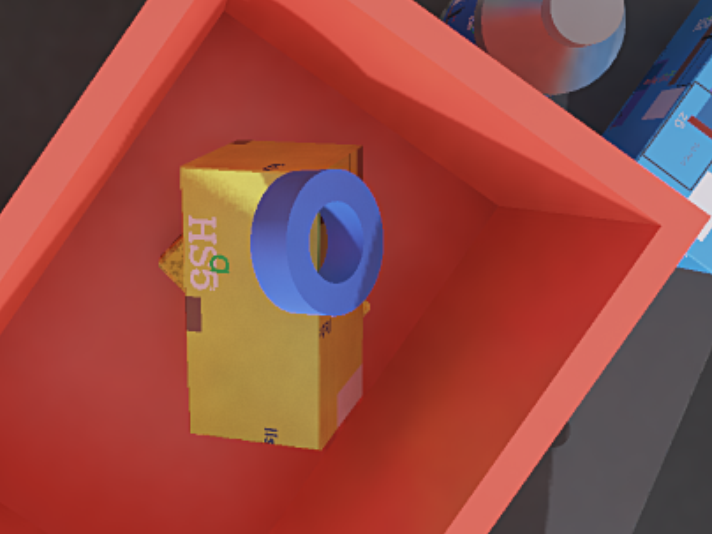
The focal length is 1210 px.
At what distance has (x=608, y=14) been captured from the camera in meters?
0.496

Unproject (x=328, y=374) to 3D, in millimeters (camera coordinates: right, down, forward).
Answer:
(-12, 46, 526)

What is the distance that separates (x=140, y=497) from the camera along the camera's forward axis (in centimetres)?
62.7

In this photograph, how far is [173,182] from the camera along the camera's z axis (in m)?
0.617

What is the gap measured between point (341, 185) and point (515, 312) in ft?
0.310

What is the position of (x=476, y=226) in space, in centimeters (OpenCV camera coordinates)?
(6.3, -2.1, 64.1)

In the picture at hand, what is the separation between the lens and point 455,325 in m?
0.574

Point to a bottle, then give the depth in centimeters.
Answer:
(545, 18), 50.0 centimeters

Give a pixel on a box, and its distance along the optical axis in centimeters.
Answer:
[238,328], 51.7 centimeters

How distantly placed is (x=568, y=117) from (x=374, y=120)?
22.0 cm

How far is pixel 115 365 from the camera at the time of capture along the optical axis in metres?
0.620

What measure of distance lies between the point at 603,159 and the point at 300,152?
158 mm

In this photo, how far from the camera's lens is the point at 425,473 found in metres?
0.482

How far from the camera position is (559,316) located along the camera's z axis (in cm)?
46.0

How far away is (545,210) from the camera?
21.95 inches

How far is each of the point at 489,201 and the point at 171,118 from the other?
0.171 meters
